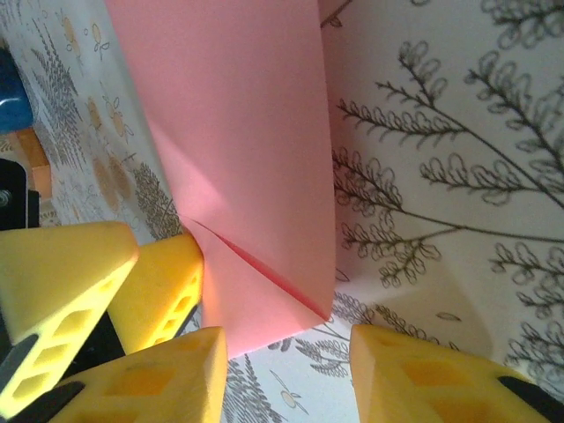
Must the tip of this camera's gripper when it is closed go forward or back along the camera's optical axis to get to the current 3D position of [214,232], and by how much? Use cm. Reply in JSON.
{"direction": "forward", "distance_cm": 3.6}

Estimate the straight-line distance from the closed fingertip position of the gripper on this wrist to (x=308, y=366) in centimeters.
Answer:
3.5

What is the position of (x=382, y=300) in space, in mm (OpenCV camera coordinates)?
(24, 22, 84)

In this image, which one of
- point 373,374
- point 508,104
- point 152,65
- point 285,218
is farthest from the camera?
point 152,65

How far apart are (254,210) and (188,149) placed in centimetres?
3.6

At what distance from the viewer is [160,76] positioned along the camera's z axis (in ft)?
0.389

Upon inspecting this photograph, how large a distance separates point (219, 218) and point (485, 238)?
85mm

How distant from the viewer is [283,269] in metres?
0.106

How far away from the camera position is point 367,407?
0.255ft

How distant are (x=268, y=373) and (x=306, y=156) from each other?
0.107 m

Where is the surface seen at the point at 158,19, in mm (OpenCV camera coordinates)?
(-40, -61, 109)

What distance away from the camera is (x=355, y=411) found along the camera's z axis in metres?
0.110

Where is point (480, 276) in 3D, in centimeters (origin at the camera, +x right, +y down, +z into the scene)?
(3.7, 1.2, 6.4)

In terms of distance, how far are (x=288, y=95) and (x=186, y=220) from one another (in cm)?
8.3

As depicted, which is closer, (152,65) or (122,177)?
(152,65)

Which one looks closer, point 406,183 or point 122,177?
point 406,183

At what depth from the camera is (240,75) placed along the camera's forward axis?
0.090 metres

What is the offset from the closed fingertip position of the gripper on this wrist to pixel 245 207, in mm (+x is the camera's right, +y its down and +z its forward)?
(-14, -37, 15)

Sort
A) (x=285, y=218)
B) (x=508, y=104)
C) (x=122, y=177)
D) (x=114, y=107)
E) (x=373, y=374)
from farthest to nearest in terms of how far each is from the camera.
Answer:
(x=122, y=177)
(x=114, y=107)
(x=285, y=218)
(x=373, y=374)
(x=508, y=104)

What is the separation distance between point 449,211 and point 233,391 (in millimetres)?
175

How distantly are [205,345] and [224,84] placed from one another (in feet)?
0.224

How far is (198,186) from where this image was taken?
0.409 feet

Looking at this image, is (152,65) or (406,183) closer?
(406,183)

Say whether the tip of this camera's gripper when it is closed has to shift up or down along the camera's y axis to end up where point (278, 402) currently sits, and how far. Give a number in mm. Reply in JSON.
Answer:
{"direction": "down", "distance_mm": 50}

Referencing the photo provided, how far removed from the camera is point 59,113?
0.270 m

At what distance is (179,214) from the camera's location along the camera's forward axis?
148 millimetres

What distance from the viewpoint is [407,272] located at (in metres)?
0.076
